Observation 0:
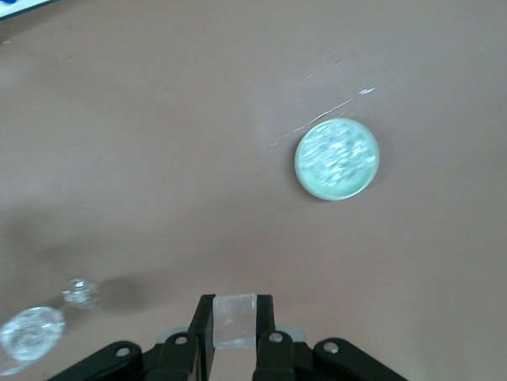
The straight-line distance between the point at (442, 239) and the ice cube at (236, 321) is 574 millimetres.
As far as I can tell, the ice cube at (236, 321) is 159 millimetres from the camera.
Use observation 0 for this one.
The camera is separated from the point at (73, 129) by 616 millimetres.
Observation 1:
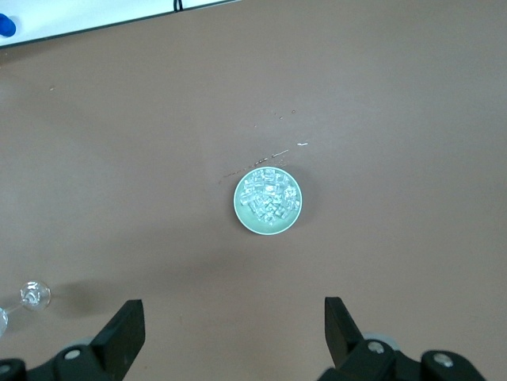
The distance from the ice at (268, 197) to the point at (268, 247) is 112 millimetres.
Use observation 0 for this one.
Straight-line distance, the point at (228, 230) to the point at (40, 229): 377 millimetres.
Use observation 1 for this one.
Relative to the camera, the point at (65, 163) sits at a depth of 657 millimetres.
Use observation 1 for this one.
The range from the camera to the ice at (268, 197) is 624 millimetres.
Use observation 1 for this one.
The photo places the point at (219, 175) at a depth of 652 millimetres.
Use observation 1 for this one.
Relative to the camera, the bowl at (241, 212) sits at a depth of 619 millimetres.
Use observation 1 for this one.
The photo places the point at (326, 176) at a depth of 647 millimetres.
